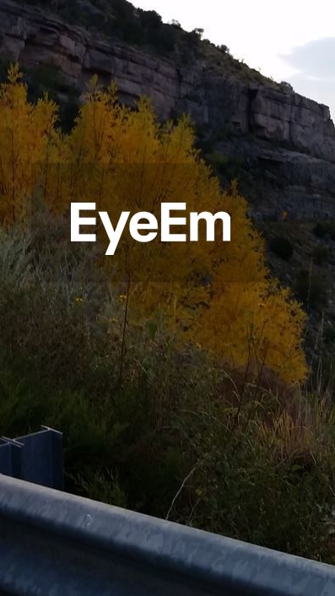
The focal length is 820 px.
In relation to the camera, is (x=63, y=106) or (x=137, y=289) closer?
(x=137, y=289)

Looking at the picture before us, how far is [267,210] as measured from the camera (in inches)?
3133

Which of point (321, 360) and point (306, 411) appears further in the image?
point (321, 360)

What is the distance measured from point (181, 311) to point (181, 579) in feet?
23.0

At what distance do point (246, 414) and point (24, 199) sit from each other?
12.9 m

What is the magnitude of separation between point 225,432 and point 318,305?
3578 centimetres

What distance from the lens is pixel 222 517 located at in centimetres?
285

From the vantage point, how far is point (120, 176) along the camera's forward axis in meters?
24.8

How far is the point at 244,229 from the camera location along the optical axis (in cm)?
3022

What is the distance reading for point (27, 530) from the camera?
6.92ft

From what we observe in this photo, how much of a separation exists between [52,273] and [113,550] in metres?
4.28

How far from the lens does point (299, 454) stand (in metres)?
3.64

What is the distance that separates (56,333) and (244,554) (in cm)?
224

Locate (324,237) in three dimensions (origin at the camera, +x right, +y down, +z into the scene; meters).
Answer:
(14.73, -5.72, 77.98)

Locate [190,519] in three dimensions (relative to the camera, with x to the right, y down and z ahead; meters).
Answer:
(0.07, 0.74, 2.84)

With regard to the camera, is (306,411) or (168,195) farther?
(168,195)

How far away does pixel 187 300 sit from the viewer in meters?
21.9

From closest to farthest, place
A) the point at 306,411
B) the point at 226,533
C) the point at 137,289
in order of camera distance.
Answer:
the point at 226,533, the point at 306,411, the point at 137,289

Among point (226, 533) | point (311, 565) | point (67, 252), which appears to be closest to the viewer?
point (311, 565)

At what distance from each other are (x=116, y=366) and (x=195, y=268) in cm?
2212

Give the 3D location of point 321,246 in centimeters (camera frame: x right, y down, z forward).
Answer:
(1309, -438, 7047)

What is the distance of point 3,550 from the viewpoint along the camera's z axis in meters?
2.16

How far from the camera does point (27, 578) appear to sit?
2.07m
